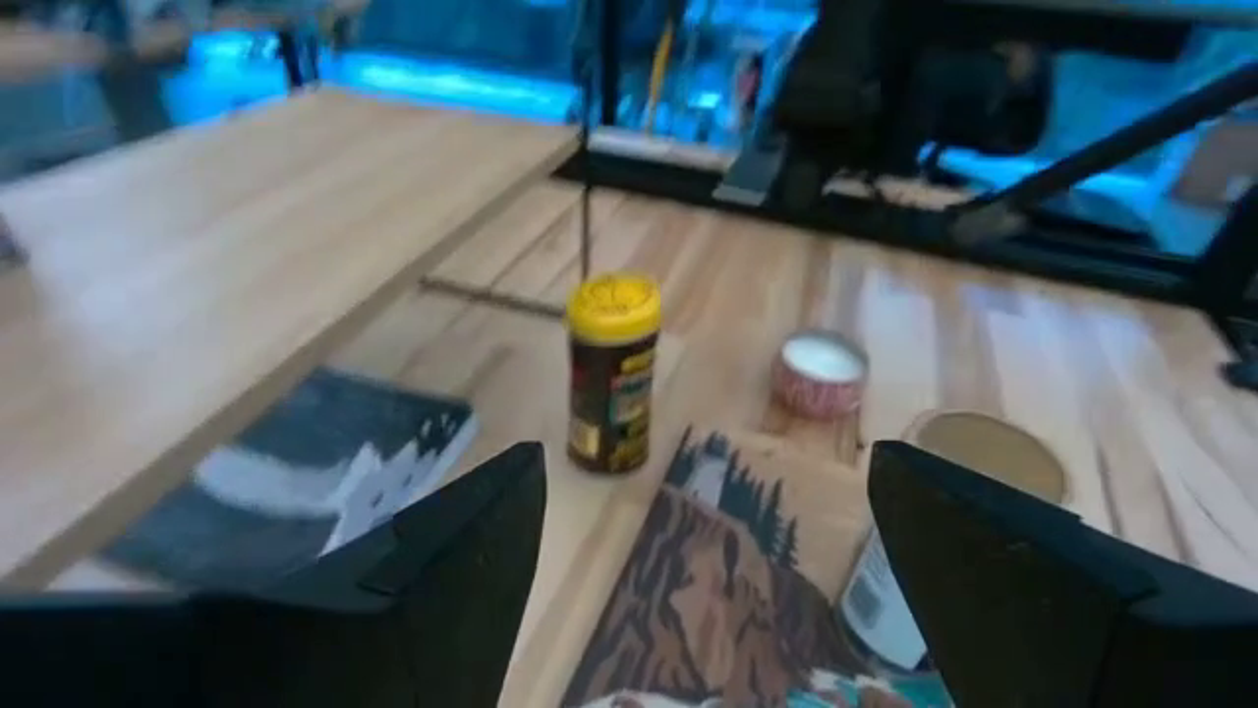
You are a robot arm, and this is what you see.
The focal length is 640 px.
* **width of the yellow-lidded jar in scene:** 4.1 centimeters.
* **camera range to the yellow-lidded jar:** 30.5 centimeters.
